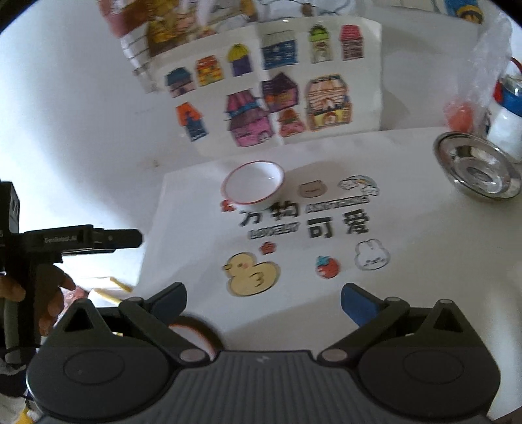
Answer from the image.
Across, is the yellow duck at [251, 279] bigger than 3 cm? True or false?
true

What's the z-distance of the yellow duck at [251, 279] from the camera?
0.288 m

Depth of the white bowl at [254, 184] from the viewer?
0.366 m

